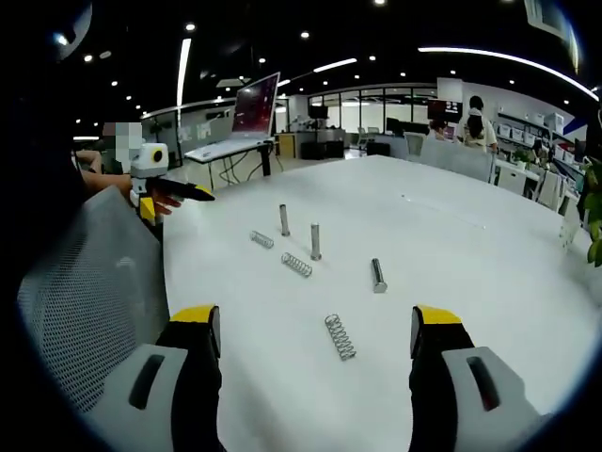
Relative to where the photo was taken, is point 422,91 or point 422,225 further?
point 422,91

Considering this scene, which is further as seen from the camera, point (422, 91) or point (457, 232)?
point (422, 91)

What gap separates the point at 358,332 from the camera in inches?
7.20

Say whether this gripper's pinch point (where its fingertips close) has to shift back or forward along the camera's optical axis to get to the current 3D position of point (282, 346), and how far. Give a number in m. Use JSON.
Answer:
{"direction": "forward", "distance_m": 0.048}

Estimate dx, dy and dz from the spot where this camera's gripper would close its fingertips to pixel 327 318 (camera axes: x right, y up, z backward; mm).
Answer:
(16, -44, -77)

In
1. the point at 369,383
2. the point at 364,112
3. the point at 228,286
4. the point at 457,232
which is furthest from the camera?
the point at 364,112

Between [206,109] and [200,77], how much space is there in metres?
0.974

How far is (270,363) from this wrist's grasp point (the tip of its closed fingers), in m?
0.089

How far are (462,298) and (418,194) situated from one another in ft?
1.348

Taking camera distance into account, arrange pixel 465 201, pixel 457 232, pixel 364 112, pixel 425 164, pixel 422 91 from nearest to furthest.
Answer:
pixel 457 232
pixel 465 201
pixel 425 164
pixel 422 91
pixel 364 112

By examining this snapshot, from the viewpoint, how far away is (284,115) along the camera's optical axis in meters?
5.194

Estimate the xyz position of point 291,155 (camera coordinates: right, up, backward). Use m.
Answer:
(-0.478, 1.774, -5.068)

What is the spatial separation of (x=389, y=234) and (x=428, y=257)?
0.089 metres

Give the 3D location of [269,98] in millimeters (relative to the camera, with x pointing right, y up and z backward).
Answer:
(-135, 424, -578)

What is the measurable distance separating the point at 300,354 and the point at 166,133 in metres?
5.972

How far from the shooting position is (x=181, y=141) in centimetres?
420.7

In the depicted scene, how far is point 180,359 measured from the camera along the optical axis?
0.175 feet

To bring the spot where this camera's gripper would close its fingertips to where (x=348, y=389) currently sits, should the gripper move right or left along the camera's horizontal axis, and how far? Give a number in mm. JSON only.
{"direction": "right", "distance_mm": 30}

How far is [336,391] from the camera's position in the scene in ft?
0.417

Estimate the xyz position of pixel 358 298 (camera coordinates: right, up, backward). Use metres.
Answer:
(0.060, -0.092, -0.226)

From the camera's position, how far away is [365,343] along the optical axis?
17.0 cm

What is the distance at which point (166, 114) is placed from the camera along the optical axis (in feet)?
12.377

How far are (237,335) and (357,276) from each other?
171 millimetres

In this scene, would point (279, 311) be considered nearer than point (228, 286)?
Yes

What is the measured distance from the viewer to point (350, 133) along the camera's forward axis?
5263 millimetres

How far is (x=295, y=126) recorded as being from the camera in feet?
16.633

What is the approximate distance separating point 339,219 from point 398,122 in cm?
461.5
